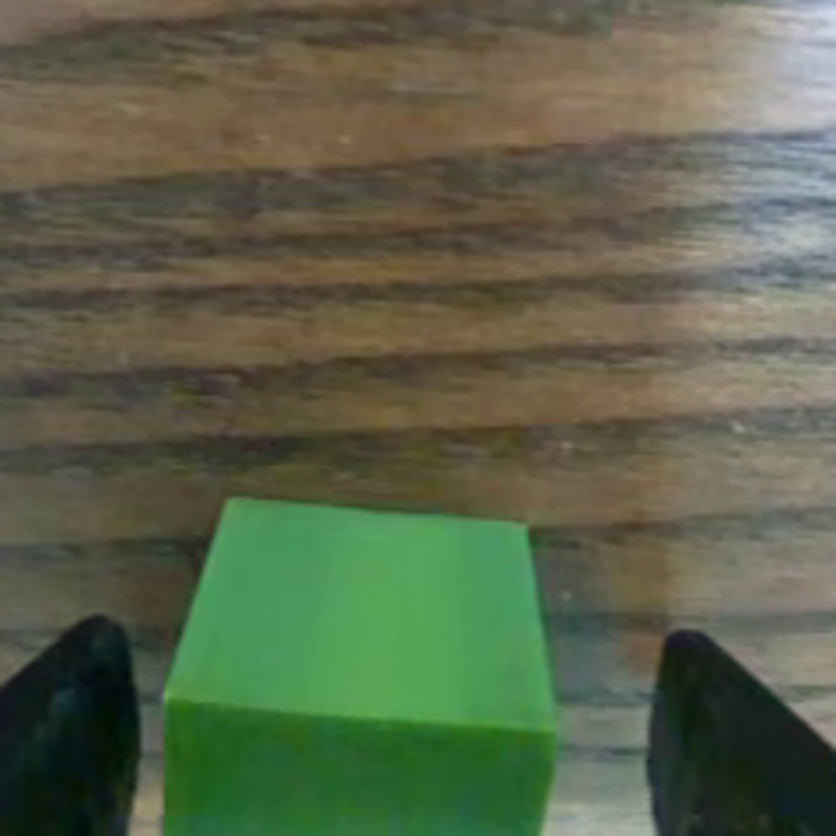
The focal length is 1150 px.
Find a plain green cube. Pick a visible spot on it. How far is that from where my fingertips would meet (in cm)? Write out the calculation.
Where the fingertips would meet: pixel (385, 689), depth ≈ 9.9 cm
Plain green cube: pixel (362, 729), depth ≈ 7.3 cm
Forward = object depth − fingertip depth = 7.3 − 9.9 = -2.6 cm
Right of the fingertips ≈ -0.2 cm
Down from the fingertips ≈ -0.6 cm
Total distance = √(forward² + right² + down²) = √((-2.6)² + (-0.2)² + (-0.6)²) = 2.7 cm
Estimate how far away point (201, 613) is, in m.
0.082
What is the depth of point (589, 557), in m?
0.100
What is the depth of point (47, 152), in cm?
8.8
